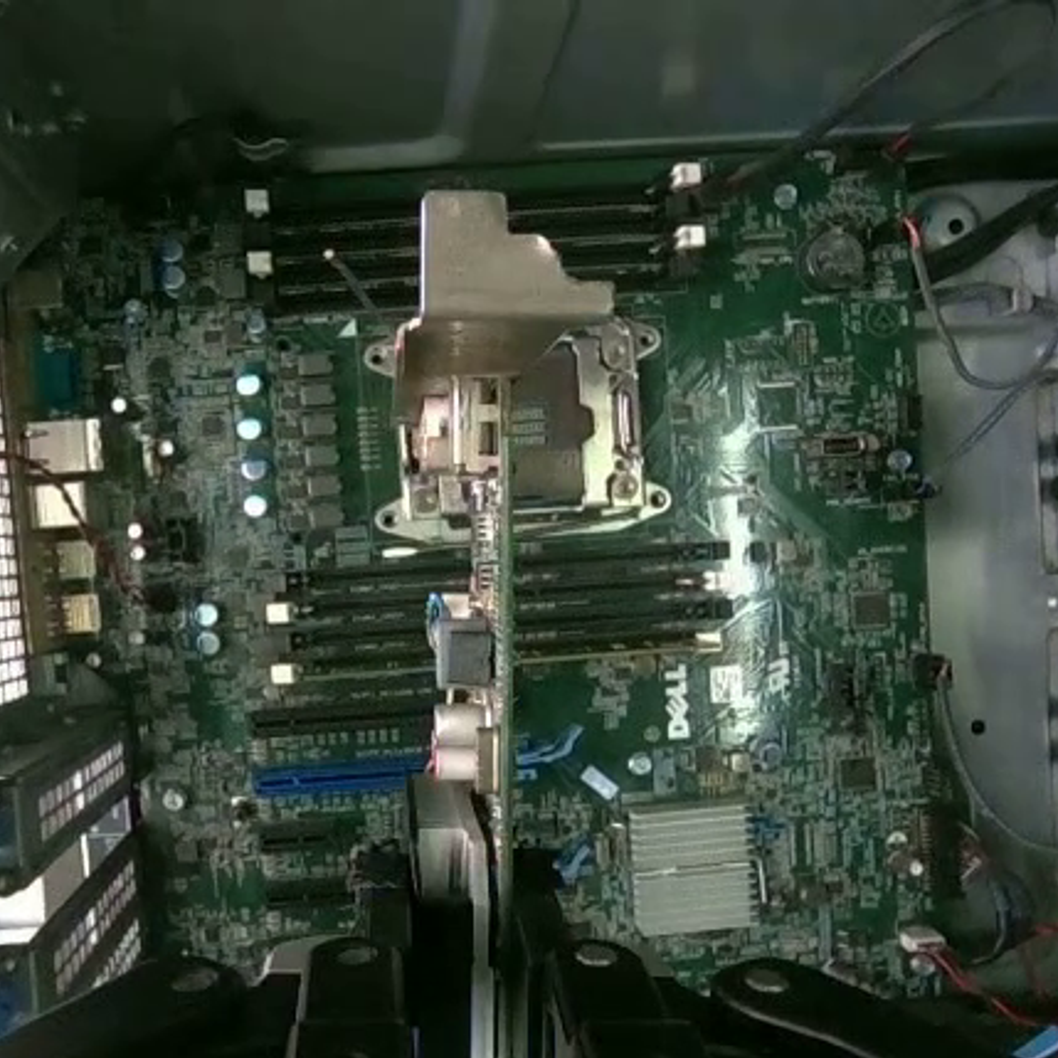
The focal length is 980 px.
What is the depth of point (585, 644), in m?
0.34
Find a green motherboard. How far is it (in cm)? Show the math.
Location: (713, 672)
Endpoints: (48, 600), (923, 572)
Apparent size = sqrt((923 - 48)^2 + (600 - 572)^2) = 875 px
Physical size: about 30.4 cm
Distance from the camera = focal length * physical size / apparent size = 980 * 30.4 / 875 = 34.0 cm
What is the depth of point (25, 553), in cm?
30.5
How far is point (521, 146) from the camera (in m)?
0.33
